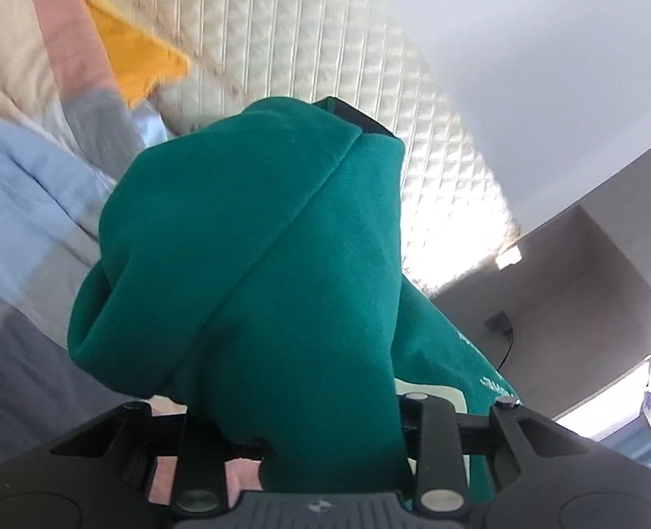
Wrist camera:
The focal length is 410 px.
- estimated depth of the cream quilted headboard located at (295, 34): 76.4 centimeters
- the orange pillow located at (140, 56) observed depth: 65.4 centimeters
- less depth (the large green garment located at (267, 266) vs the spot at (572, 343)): the large green garment located at (267, 266)
